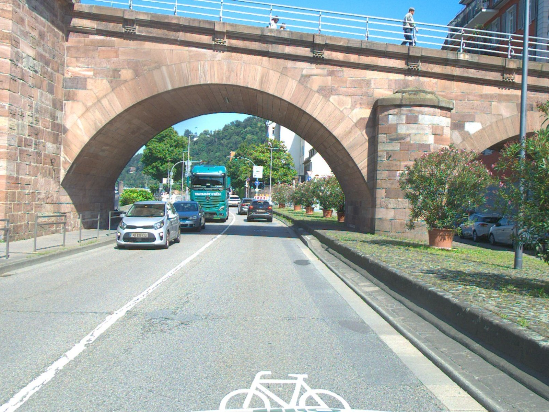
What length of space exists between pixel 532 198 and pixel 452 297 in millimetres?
2232

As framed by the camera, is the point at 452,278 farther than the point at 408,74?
No

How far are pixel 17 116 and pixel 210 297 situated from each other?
11228 millimetres

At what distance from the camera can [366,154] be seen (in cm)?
2078

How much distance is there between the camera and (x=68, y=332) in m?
6.30

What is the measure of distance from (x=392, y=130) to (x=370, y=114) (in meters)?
1.33

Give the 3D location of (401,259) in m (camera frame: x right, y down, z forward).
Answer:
(2.58, 1.03, 11.31)

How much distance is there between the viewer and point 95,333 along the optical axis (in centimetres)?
631

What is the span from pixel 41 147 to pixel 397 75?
12978 millimetres

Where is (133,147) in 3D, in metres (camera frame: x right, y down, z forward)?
(-6.73, -2.68, 26.36)

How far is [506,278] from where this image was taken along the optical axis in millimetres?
9355

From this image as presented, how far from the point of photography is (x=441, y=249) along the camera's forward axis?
1538 centimetres

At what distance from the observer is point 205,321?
7196 millimetres

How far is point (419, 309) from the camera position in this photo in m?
7.72

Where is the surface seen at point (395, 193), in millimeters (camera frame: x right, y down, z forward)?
(4313, -440, 19770)

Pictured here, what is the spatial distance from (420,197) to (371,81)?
6.40 meters

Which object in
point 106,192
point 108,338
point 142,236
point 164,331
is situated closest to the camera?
point 108,338

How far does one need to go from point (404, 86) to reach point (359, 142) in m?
2.63

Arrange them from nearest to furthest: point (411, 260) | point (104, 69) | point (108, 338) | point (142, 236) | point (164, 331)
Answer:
point (108, 338), point (164, 331), point (411, 260), point (142, 236), point (104, 69)

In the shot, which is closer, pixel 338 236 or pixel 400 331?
pixel 400 331

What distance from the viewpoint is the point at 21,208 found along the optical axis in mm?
17446

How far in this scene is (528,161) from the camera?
27.5ft

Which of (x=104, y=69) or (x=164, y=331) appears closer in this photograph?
(x=164, y=331)
